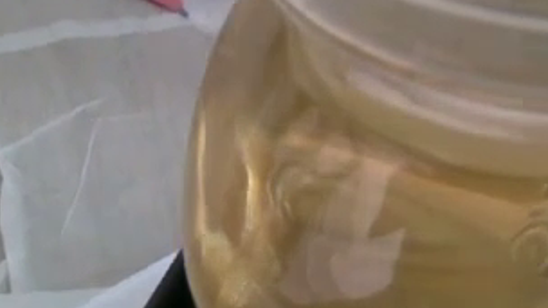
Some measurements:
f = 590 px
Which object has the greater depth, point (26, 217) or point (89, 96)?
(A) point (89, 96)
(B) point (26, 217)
A

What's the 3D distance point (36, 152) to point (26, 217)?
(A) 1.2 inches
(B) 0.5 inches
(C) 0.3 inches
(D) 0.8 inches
A

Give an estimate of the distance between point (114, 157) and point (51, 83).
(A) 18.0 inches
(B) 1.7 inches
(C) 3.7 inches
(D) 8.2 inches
B

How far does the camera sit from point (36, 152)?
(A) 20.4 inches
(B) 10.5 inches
B

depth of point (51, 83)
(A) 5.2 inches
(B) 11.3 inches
B

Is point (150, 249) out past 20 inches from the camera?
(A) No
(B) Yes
A

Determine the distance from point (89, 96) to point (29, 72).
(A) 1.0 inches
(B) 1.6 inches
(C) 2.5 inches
A

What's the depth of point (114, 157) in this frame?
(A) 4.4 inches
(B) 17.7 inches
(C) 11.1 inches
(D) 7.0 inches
C

